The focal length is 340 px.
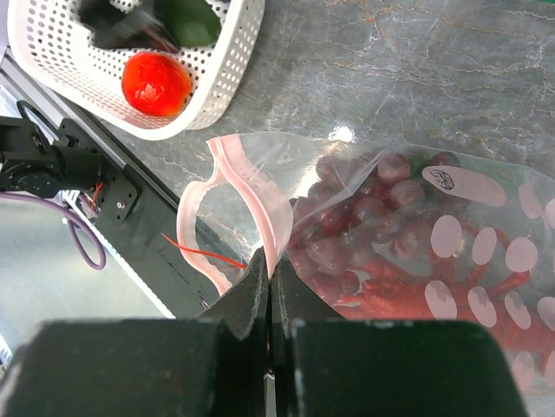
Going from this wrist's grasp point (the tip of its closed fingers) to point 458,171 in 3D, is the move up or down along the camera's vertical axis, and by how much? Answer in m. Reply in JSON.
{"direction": "up", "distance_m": 0.056}

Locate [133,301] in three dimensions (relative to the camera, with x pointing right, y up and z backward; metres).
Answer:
(-0.212, -0.135, -0.500)

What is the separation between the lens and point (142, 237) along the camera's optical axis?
0.48m

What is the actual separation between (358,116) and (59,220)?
1.676 ft

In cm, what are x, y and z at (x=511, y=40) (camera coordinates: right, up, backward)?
(20.5, 14.7, -29.3)

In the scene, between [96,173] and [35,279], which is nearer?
[96,173]

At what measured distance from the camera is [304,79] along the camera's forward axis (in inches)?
14.70

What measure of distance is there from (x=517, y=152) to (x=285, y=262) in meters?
0.28

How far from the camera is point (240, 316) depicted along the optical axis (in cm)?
7.8

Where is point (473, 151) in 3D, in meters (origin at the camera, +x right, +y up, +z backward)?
(0.182, 0.053, -0.309)

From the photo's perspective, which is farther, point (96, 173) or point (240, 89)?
point (96, 173)

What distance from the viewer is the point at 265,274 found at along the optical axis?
11.2cm

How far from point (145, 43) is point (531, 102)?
0.34m

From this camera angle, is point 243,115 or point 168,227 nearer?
point 243,115

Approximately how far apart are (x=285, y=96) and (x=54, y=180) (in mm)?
307

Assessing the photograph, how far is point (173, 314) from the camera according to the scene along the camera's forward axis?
0.47 meters

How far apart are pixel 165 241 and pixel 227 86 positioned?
0.743 feet

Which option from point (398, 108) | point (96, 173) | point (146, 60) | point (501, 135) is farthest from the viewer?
point (96, 173)

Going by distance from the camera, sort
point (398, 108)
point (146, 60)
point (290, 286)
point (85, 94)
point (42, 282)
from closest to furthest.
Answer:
point (290, 286)
point (398, 108)
point (146, 60)
point (85, 94)
point (42, 282)

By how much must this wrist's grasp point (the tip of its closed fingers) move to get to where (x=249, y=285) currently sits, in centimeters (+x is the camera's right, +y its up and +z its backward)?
(-0.6, -0.2, 4.9)

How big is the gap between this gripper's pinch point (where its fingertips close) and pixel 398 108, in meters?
0.25

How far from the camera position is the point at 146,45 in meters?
0.31

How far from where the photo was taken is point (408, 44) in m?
0.33

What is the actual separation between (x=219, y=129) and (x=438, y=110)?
24.7cm

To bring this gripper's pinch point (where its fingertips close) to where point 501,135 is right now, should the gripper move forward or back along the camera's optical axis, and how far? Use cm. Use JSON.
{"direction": "forward", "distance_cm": 15.0}

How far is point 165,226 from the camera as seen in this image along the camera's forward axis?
0.47 m

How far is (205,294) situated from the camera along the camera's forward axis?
17.37 inches
